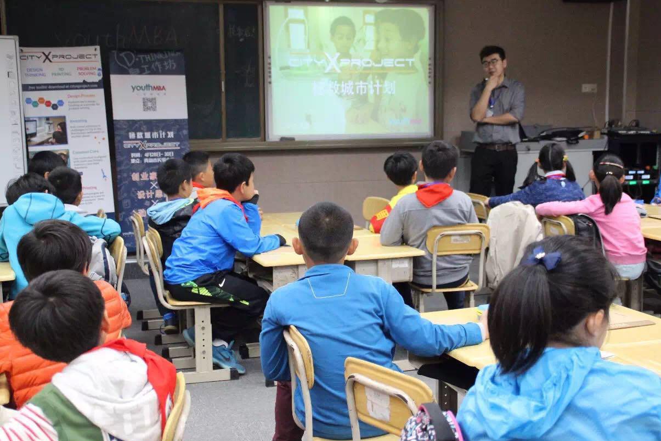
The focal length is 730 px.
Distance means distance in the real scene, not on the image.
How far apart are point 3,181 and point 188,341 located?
2.66 m

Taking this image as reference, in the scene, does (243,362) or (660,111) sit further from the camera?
(660,111)

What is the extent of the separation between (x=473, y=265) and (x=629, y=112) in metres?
2.82

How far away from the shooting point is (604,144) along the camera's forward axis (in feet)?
23.1

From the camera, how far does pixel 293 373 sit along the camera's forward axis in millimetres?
2128

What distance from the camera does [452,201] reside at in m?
3.88

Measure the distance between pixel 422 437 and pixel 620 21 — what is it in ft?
24.7

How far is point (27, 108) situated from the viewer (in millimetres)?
5876

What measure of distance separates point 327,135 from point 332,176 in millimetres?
392

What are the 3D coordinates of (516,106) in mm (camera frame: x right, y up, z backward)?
(1670, 1020, -6569)

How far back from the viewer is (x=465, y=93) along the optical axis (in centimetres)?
739

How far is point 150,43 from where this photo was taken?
250 inches

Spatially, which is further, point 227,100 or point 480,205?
point 227,100

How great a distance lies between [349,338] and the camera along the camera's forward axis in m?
2.03

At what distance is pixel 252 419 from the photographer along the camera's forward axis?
3.28 m

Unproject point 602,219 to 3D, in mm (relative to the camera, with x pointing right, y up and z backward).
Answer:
(1543, 3, -4150)

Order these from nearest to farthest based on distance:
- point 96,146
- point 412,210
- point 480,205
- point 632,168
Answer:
point 412,210
point 480,205
point 96,146
point 632,168

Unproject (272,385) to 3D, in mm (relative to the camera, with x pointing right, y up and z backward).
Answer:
(-291, -826, -3674)

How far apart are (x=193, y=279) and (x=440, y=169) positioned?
1.40 m

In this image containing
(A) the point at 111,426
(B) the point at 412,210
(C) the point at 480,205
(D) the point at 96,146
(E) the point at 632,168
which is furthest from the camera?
(E) the point at 632,168

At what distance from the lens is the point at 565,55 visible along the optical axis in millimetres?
7624

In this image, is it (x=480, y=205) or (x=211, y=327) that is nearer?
(x=211, y=327)

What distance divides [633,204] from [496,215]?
773 millimetres
